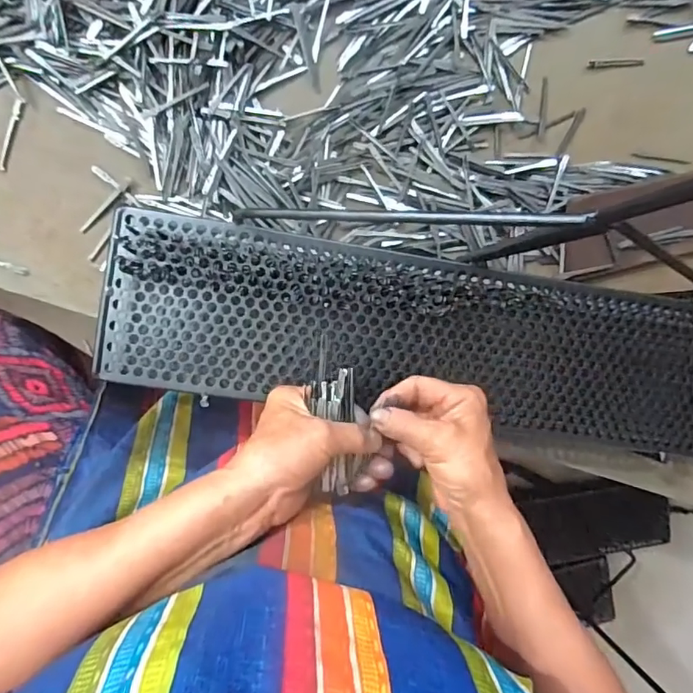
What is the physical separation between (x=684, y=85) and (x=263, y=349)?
54.7 centimetres

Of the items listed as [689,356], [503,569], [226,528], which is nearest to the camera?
[226,528]

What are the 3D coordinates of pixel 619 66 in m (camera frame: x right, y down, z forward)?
(0.287, -0.295, 0.517)

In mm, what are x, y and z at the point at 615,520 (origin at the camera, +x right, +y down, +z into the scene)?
(564, 365, 1043)

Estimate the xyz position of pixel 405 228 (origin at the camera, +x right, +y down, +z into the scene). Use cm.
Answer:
(5.8, -11.8, 48.3)

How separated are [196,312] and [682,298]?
45.5 cm

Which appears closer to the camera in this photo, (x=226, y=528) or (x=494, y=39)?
(x=226, y=528)

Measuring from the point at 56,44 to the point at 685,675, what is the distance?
1622 millimetres

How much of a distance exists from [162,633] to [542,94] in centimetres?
56.9

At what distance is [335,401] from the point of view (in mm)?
356

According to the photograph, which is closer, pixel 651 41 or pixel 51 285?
pixel 51 285

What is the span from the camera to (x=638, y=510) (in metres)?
1.037

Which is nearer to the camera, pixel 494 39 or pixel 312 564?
pixel 312 564

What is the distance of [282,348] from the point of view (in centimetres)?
40.8

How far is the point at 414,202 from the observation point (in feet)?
1.577

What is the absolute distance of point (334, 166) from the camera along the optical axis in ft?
1.531

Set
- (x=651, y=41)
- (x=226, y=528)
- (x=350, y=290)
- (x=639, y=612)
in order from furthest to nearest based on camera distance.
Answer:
(x=639, y=612) → (x=651, y=41) → (x=350, y=290) → (x=226, y=528)

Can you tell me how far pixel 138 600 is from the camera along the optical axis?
0.288 meters

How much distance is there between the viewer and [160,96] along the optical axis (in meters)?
0.438

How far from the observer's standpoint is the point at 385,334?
0.420m

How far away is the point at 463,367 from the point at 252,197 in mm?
246

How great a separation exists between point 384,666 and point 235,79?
47.2cm

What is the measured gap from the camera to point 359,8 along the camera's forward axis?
469mm
